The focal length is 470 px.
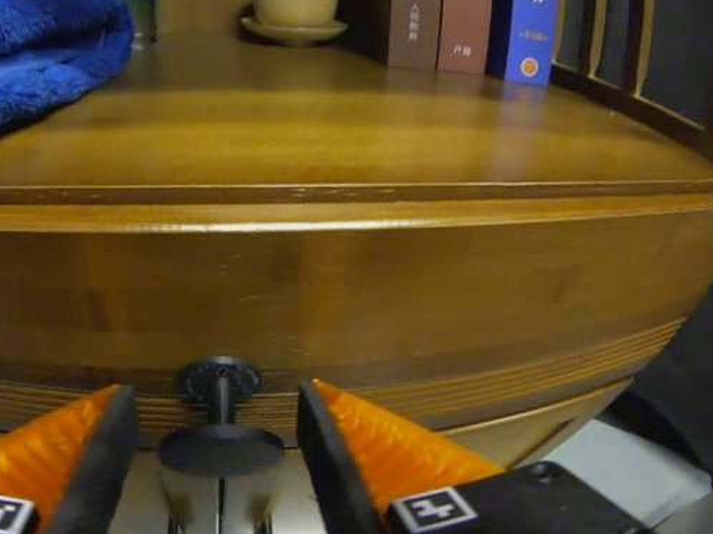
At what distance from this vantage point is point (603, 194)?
15.2 centimetres

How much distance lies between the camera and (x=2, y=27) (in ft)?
0.39

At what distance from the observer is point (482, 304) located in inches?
5.78

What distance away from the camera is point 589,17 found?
263 millimetres

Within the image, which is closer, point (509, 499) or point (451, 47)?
point (509, 499)

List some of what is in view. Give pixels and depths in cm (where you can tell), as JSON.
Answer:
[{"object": "countertop", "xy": [291, 133], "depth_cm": 15.4}, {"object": "lidded cup", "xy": [295, 0], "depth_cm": 29.5}, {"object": "drawer knob", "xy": [217, 440]}]

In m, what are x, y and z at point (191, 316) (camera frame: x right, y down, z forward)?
(-0.044, 0.016, 0.121)

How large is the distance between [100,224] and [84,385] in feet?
0.23

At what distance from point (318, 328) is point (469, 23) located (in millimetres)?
270

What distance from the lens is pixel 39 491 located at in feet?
0.23

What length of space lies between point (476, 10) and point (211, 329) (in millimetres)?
293

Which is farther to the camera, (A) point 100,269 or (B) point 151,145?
(B) point 151,145

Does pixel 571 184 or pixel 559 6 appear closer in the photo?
pixel 571 184

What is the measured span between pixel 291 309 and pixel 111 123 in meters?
0.10

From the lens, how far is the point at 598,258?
15.1 cm

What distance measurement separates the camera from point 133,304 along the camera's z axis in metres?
0.11

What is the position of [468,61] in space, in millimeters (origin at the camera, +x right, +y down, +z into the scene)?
(89, -159, 297)

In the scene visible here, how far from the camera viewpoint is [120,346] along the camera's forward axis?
4.83 inches
